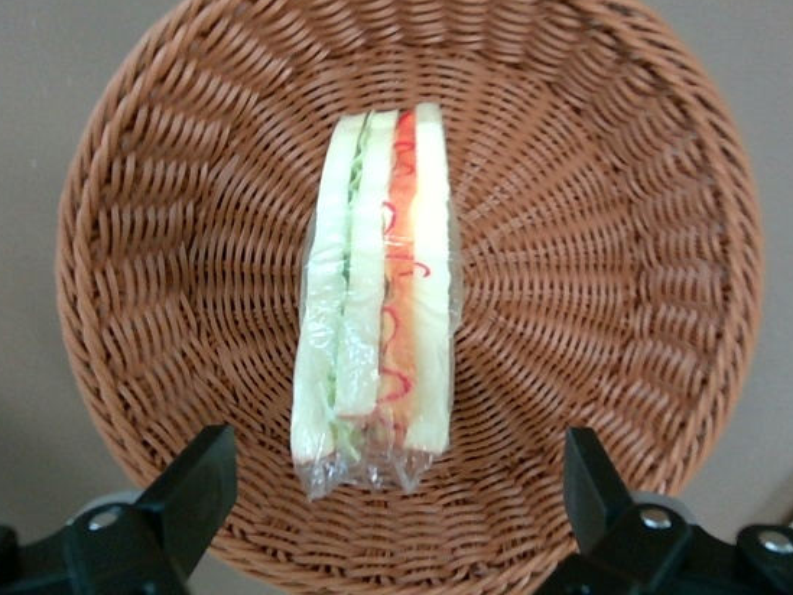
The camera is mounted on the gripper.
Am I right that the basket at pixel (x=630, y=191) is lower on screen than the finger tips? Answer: no
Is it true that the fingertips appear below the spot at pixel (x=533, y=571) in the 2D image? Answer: no
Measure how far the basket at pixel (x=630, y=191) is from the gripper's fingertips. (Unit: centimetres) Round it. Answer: ~17 centimeters
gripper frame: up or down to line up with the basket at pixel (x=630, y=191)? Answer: up
